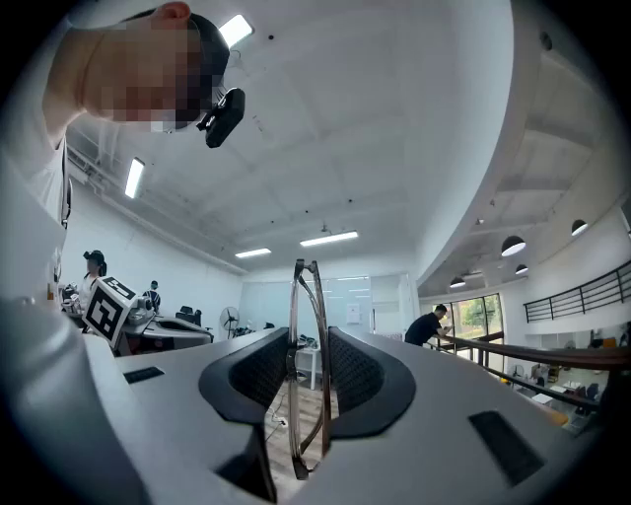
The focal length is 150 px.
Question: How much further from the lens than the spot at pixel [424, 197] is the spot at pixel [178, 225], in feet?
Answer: 4.7

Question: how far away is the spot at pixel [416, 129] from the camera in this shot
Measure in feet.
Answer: 4.8

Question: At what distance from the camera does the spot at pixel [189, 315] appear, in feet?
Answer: 10.0

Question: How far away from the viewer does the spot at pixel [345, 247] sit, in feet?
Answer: 13.8

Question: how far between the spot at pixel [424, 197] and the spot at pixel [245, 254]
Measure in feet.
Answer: 13.9

